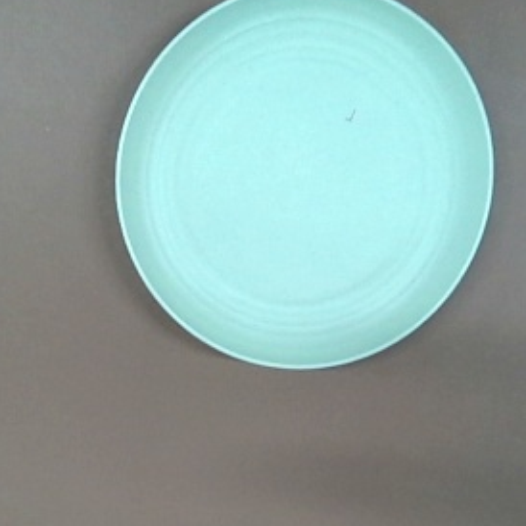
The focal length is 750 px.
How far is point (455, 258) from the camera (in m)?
0.460
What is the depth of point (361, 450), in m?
0.516
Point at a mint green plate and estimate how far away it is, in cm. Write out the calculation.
Position in the image: (308, 148)
Edge pixels: (167, 311), (440, 39)
Apparent size = sqrt((440 - 167)^2 + (311 - 39)^2) = 385 px
Real size ≈ 22.5 cm
Distance = focal length * real size / apparent size = 750 * 22.5 / 385 = 43.8 cm
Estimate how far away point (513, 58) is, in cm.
44.6
